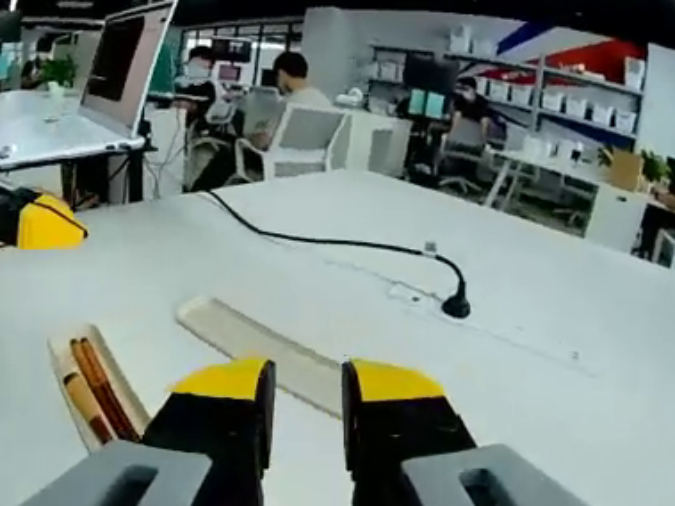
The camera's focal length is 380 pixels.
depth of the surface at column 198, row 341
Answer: approx. 13.1 in
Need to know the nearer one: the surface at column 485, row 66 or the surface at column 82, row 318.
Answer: the surface at column 82, row 318
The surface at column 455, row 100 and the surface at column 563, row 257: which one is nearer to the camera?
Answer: the surface at column 563, row 257
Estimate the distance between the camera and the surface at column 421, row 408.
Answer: approx. 3.4 in
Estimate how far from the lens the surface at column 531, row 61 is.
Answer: approx. 158.4 in
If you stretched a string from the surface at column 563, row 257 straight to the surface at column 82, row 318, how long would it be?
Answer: approx. 31.9 in
